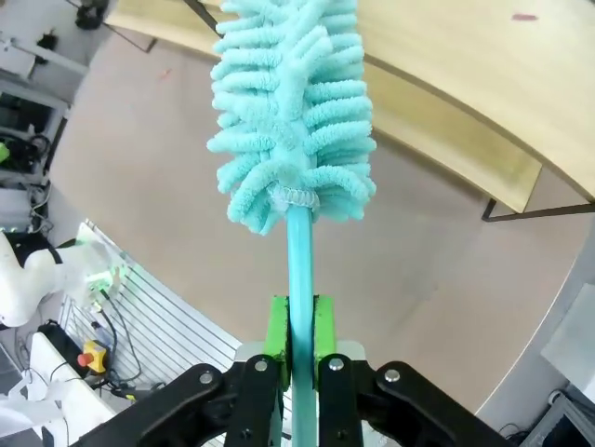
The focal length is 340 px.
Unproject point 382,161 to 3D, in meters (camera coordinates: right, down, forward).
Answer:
(0.145, -0.115, 0.550)

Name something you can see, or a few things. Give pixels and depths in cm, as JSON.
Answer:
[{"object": "board", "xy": [483, 75], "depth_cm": 20.2}]

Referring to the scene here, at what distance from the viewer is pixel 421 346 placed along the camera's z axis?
0.537 m

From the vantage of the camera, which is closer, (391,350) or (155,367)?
(391,350)

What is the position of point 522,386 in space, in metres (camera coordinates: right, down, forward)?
(1.098, 0.764, 1.238)

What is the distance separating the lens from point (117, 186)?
0.695m

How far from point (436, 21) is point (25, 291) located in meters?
0.849

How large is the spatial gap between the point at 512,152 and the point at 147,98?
0.720 metres

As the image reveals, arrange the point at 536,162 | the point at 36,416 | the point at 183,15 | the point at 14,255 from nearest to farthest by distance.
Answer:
the point at 536,162, the point at 183,15, the point at 14,255, the point at 36,416

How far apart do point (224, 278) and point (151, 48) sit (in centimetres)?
57.2

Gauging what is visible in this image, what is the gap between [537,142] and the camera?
0.192 metres

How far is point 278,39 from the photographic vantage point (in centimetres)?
13.6

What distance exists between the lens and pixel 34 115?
1673mm

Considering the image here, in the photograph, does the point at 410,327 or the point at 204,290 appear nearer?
the point at 410,327

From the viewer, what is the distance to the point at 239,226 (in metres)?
0.617

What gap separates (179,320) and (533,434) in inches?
67.86

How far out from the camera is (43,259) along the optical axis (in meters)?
0.655

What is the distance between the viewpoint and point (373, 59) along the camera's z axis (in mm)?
226
